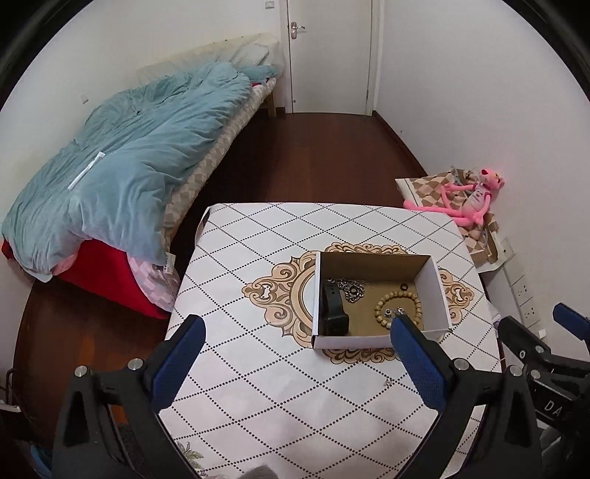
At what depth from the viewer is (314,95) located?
1.934 m

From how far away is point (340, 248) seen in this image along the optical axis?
0.399 meters

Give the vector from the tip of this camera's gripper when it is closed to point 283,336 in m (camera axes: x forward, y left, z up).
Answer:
(0.174, 0.019, -0.088)

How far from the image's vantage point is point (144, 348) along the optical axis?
2.232 feet

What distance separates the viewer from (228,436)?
0.693 ft

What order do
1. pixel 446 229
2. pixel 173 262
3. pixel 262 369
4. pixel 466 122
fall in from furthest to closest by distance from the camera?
pixel 466 122
pixel 173 262
pixel 446 229
pixel 262 369

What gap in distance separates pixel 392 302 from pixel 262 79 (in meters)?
1.780

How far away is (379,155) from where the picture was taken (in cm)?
150.3

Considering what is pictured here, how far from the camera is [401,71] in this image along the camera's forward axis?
3.979 feet

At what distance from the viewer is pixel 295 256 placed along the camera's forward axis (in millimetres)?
392

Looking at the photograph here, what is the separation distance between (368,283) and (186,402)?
1.094 ft

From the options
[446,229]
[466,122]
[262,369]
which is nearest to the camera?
[262,369]

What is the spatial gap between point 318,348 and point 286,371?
0.053 m

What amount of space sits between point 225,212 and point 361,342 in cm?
37.5

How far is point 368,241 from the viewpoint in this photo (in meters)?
0.408

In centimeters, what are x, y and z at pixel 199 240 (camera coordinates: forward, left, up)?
(42.2, 19.3, 1.9)

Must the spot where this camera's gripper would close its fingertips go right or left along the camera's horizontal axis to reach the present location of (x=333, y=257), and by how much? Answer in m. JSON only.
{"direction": "right", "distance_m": 0.051}

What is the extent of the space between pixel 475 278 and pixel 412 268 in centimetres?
17.4

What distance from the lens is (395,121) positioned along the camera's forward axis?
155.7cm

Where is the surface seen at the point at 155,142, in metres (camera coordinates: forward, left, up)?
(0.450, 0.363, 0.276)

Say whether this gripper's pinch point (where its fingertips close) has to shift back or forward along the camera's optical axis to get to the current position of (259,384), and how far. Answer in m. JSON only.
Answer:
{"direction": "forward", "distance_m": 0.130}

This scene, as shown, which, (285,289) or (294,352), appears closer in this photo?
(294,352)

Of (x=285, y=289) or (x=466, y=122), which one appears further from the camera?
(x=466, y=122)

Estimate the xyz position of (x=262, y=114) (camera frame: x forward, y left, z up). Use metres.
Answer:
(2.105, 0.367, 1.459)

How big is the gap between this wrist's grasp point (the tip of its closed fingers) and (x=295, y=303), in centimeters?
21.2

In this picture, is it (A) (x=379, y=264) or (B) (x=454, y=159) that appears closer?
(A) (x=379, y=264)

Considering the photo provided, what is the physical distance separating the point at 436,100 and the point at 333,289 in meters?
1.344
